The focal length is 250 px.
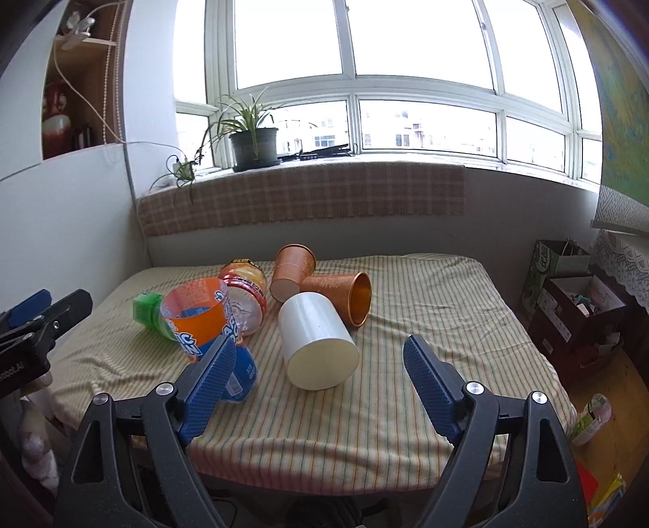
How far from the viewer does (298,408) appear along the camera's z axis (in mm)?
226

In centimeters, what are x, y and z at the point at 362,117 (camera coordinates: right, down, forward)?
(22.7, -80.3, 112.5)

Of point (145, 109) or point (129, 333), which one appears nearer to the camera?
point (129, 333)

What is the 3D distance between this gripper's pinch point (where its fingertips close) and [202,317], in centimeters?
10.2

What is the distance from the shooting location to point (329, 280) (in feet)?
1.089

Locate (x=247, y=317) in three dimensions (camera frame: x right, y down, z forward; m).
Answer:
(-0.095, 0.061, 0.317)

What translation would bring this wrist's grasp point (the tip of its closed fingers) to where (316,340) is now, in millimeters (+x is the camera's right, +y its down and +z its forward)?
(-3, 25, 85)

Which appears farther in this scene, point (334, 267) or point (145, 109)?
point (145, 109)

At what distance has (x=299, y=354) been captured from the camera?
0.710ft

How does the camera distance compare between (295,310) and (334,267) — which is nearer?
(295,310)

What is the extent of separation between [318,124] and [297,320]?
1.238 m

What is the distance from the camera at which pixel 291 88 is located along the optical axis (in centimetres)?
104.1

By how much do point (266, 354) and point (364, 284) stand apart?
6.38 inches

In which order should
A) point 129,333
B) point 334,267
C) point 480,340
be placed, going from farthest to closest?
point 334,267 → point 129,333 → point 480,340

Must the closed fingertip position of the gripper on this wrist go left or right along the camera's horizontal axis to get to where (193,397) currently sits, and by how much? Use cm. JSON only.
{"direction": "left", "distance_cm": 4.1}

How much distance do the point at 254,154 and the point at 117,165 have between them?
0.439 meters

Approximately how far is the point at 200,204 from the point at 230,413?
54.9 cm

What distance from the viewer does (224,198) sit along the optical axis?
23.16 inches

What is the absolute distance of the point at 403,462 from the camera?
0.156 meters

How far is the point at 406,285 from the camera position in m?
0.399

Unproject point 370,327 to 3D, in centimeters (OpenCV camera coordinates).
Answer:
(6.9, 7.7, 32.8)

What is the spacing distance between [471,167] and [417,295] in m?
0.384

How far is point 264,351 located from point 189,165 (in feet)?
1.614

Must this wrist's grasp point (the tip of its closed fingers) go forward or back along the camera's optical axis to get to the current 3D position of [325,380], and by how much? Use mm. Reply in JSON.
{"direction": "forward", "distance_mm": 111}

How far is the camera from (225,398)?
21.6 centimetres

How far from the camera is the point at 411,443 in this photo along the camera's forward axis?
171 millimetres

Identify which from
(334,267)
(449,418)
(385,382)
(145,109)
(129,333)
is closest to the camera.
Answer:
(449,418)
